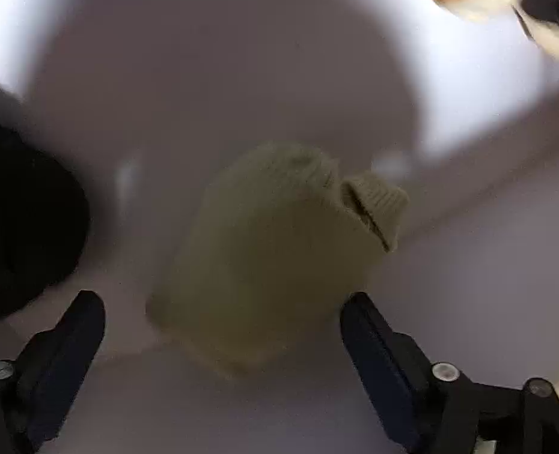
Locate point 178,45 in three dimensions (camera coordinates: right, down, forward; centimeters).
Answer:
(-3.1, -5.9, 10.6)

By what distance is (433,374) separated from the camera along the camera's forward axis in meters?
0.081

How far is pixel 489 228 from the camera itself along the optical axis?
157 millimetres

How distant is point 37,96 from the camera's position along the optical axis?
10.2cm

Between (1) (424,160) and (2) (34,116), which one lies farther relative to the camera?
(1) (424,160)

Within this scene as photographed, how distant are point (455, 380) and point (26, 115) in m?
0.156

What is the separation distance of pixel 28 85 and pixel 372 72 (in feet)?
0.408

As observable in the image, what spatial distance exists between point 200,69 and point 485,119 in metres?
0.125

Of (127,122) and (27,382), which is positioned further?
(127,122)

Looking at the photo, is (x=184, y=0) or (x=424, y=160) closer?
(x=184, y=0)

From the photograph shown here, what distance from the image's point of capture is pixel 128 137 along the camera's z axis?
11.7 cm

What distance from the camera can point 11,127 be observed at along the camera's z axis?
10.5 cm

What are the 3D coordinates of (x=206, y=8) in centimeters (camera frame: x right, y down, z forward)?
(-2.2, -7.0, 10.2)

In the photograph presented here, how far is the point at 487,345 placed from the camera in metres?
0.120

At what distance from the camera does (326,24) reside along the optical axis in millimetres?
113

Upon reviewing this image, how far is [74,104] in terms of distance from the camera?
107mm

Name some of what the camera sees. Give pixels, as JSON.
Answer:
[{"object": "green knit hat", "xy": [271, 256]}]

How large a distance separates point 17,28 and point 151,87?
0.180 ft
